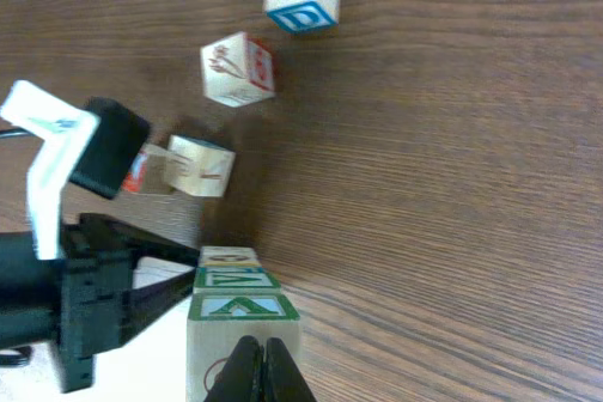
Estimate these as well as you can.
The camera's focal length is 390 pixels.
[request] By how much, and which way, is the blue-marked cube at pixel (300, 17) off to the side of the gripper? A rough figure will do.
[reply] Right: 2 centimetres
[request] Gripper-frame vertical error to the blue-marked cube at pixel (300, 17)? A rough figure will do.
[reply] Up: 8 centimetres
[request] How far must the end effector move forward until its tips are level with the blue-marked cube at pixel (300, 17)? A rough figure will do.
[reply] 16 centimetres
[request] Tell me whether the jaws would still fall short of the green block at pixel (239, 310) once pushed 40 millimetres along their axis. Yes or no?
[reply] No
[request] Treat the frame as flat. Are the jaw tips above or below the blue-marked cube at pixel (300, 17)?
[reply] Below
